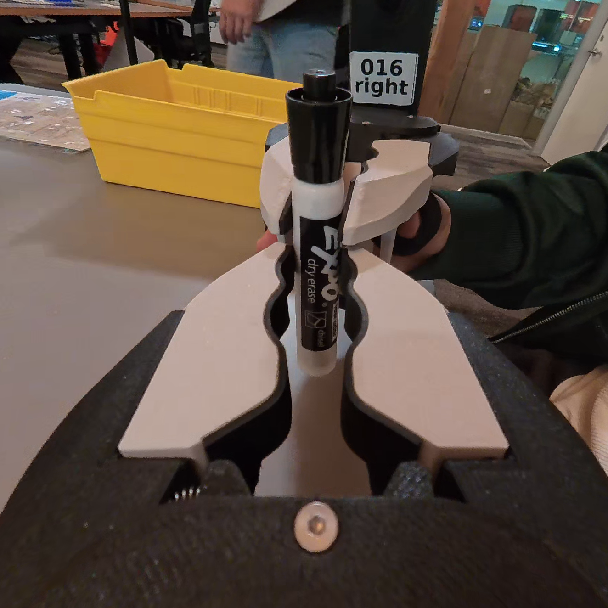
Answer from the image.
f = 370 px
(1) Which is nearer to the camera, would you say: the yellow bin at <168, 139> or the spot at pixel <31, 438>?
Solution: The spot at pixel <31, 438>.
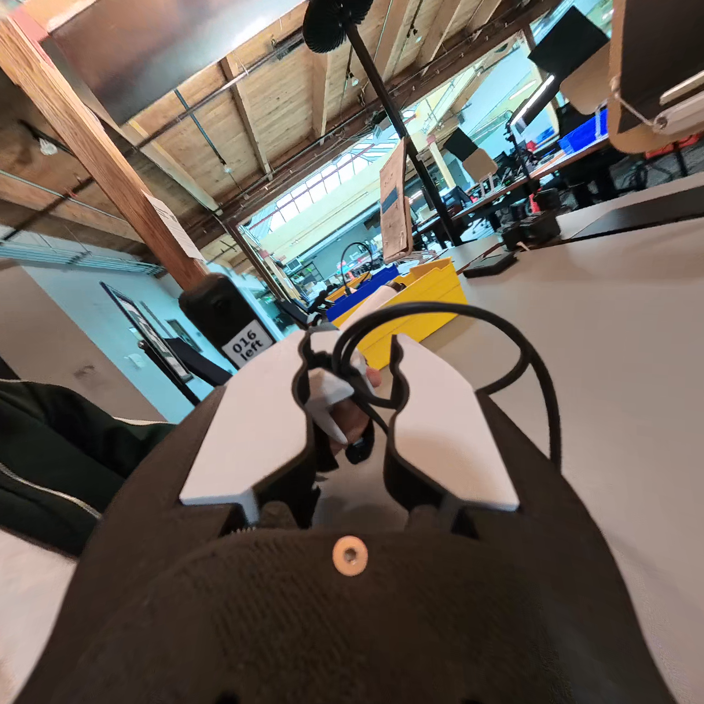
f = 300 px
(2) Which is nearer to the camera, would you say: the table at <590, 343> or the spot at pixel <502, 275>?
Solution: The table at <590, 343>.
